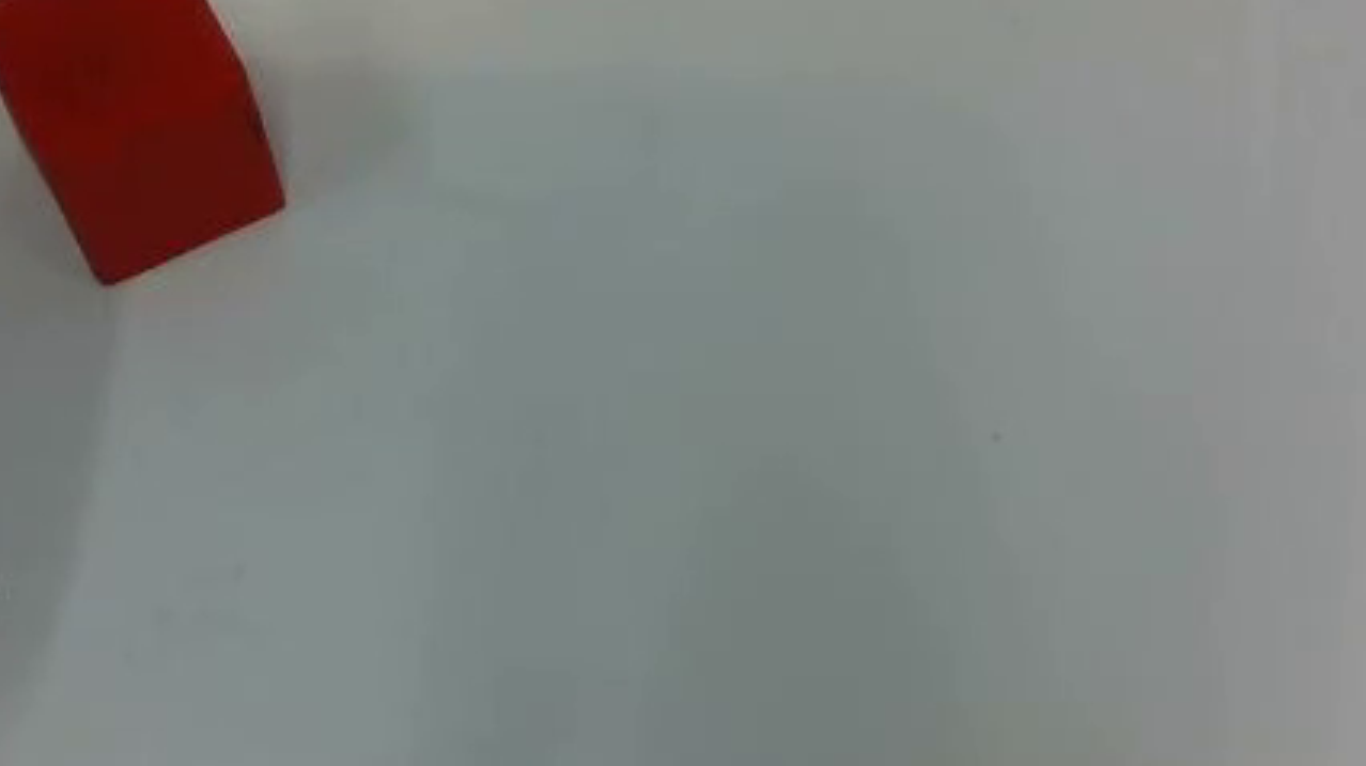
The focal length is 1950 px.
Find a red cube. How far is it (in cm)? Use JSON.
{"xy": [129, 104], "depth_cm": 42.2}
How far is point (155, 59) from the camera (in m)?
0.43
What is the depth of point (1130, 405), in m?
0.45
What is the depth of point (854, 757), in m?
0.41
